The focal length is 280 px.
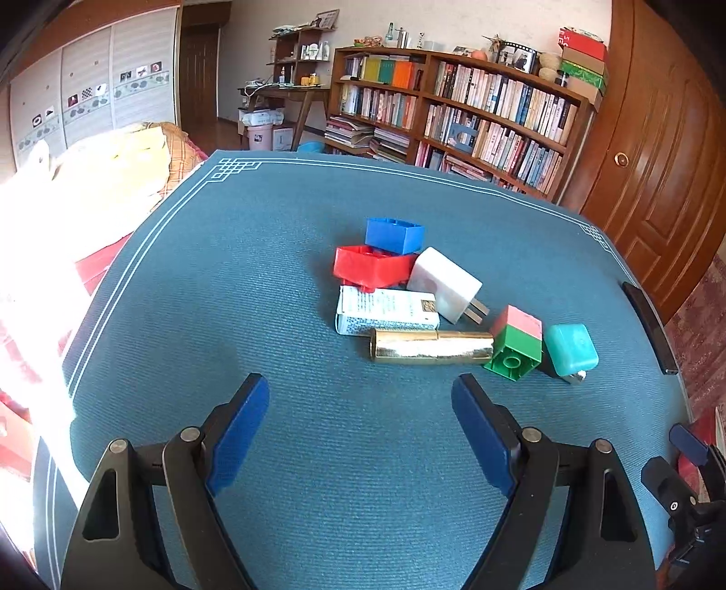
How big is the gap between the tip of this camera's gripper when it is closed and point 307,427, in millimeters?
45

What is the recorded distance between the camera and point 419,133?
1.31 metres

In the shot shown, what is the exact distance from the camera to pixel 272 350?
6.67 inches

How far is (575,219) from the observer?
41.9 centimetres

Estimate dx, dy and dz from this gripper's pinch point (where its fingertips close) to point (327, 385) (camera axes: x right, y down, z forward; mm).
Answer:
(-18, 14, 29)

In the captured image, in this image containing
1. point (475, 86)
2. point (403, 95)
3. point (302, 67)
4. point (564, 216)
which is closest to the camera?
point (564, 216)

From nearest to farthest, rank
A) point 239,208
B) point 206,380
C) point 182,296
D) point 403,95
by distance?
point 206,380 → point 182,296 → point 239,208 → point 403,95

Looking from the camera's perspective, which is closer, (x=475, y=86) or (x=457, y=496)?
(x=457, y=496)

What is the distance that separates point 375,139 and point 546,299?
1655 millimetres

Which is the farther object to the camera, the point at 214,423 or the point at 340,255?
the point at 340,255

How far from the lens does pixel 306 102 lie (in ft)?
5.11

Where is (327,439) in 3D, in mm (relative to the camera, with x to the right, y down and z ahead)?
(-17, 74, 138)

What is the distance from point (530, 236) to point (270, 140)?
2.79 metres

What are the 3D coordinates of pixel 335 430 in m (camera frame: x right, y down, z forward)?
(-0.013, 0.070, 0.142)

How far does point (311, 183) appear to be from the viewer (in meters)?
0.32

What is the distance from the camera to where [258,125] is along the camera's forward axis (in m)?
2.21

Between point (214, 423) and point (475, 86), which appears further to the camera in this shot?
point (475, 86)

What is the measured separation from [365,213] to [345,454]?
234 millimetres

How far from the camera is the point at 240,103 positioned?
3007 millimetres

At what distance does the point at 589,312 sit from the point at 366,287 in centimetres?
26.8

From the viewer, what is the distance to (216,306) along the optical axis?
0.607ft

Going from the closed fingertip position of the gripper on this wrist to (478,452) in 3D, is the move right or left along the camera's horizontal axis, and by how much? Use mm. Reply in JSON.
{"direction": "right", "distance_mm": 41}

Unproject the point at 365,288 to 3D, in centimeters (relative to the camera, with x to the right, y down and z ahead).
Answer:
(0.4, -0.9, 17.6)

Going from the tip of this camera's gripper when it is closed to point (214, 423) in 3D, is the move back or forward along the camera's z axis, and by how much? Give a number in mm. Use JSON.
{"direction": "back", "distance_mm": 56}

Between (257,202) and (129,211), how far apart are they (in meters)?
0.75

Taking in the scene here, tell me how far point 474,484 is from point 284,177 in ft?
1.22

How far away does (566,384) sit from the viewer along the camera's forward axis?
17.6 centimetres
